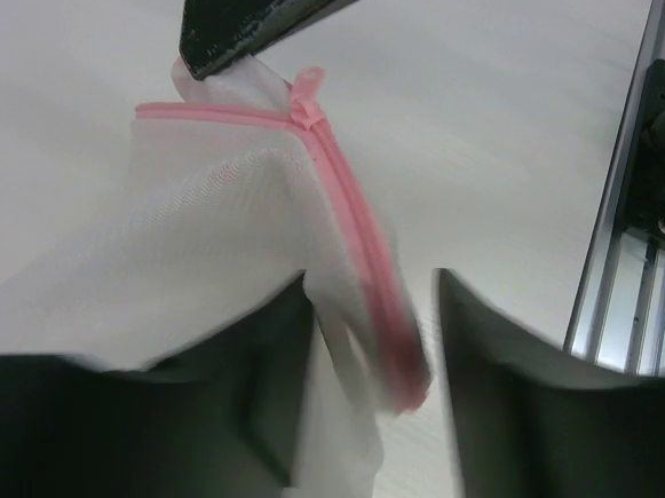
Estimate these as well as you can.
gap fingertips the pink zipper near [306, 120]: 6 cm
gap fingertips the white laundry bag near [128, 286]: 19 cm
